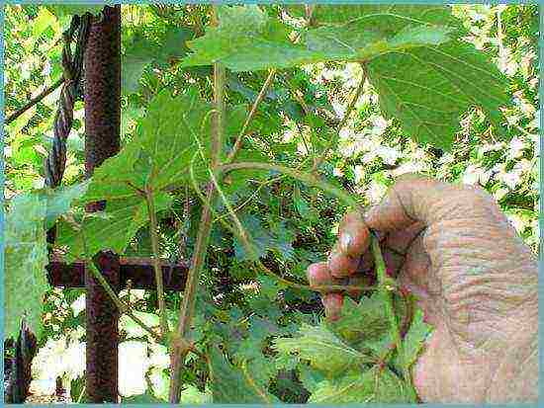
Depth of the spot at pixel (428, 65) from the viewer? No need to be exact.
That's 75 centimetres.

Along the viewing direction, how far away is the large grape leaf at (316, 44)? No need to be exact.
That's 65 centimetres.

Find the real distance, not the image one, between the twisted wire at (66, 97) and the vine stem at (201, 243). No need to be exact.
Around 14 centimetres.

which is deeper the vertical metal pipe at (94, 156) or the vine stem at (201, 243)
The vertical metal pipe is further.

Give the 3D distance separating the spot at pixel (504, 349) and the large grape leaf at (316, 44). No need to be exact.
Looks like 25 centimetres.

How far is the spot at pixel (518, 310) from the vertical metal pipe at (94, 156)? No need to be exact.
Just about 36 centimetres.

